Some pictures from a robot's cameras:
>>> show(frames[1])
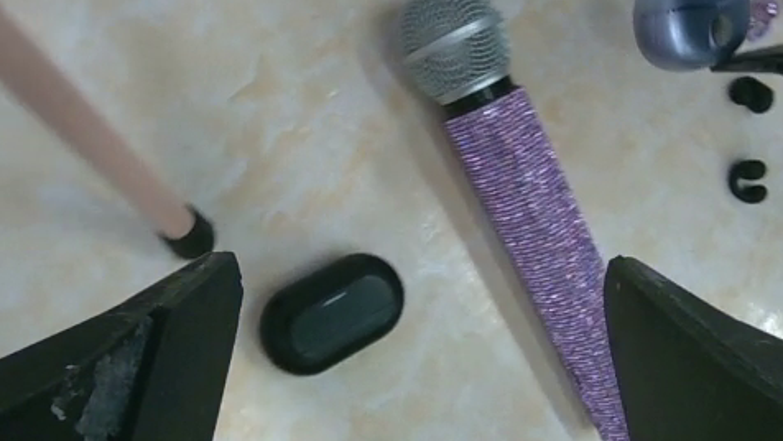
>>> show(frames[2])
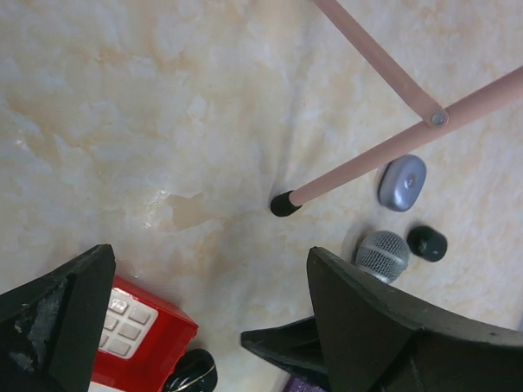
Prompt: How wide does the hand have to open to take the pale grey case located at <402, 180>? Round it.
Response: roughly 0.05 m

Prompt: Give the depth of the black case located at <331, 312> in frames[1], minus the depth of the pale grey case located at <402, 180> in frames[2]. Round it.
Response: -0.09 m

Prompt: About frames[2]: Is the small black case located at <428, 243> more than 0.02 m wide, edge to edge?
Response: yes

